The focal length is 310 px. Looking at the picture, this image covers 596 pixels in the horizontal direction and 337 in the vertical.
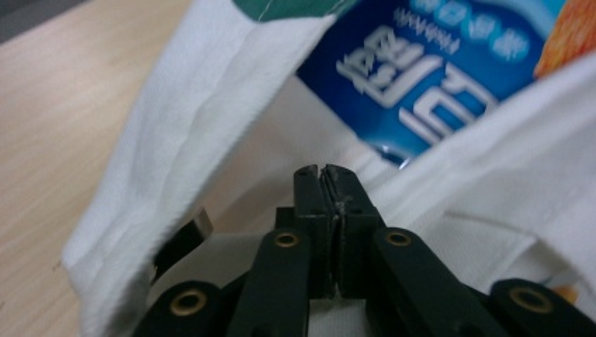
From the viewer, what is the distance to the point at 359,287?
7.8 cm

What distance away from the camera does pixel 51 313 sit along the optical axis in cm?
16.6

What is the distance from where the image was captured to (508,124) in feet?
0.379

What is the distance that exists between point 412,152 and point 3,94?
0.301 m

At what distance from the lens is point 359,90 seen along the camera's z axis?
0.146 metres

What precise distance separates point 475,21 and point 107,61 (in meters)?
0.267

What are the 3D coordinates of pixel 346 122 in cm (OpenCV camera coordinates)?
(2.2, -2.1, 13.9)

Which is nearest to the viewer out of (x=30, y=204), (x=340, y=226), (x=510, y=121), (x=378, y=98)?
(x=340, y=226)

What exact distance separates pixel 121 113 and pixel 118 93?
2.0 centimetres

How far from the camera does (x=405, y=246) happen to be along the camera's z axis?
2.70 inches

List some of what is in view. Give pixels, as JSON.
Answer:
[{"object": "fabric", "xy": [204, 132]}]

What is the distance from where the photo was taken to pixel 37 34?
0.875ft

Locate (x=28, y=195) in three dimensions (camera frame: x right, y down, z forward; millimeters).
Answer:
(-176, 18, 197)

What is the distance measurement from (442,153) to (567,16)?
3.92 inches

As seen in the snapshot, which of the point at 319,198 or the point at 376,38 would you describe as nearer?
the point at 319,198

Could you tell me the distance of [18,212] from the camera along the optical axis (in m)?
0.192

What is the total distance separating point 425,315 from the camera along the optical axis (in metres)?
0.049

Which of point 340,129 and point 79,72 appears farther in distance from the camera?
point 79,72
